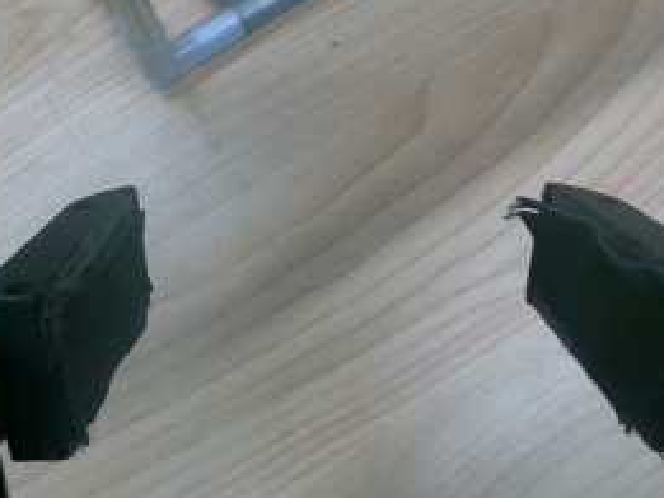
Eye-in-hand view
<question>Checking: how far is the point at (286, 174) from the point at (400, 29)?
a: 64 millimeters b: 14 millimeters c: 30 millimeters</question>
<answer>a: 64 millimeters</answer>
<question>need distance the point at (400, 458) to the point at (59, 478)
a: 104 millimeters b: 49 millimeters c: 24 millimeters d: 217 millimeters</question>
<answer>a: 104 millimeters</answer>
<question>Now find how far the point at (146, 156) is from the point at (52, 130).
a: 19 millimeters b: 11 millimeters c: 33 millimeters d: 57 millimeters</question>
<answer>c: 33 millimeters</answer>
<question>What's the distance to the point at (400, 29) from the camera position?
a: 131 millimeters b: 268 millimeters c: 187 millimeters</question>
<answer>c: 187 millimeters</answer>
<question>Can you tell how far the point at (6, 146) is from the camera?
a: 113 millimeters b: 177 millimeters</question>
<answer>b: 177 millimeters</answer>
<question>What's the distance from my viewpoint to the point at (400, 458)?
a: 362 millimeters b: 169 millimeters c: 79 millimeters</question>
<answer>b: 169 millimeters</answer>
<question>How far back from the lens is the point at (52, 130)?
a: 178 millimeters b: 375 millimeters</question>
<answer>a: 178 millimeters</answer>
